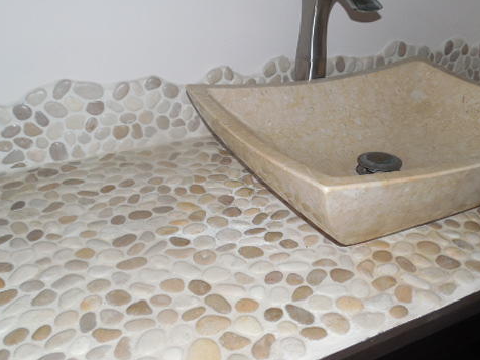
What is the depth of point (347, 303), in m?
0.474
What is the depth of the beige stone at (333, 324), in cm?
45.6
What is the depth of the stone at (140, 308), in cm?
47.0
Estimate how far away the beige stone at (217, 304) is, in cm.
47.9
